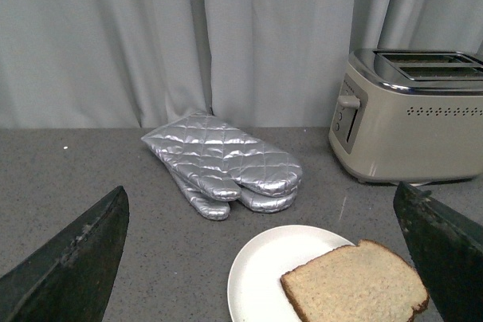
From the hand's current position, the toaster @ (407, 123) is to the right.
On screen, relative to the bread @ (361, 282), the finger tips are higher.
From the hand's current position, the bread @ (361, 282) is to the right.
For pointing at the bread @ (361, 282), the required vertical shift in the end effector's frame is down.
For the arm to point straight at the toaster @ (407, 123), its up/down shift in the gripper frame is 14.6 centimetres down.
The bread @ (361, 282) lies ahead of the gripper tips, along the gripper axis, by 15.3 centimetres.
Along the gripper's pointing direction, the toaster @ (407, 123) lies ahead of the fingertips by 32.5 centimetres.
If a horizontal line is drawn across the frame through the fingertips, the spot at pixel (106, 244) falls below it.
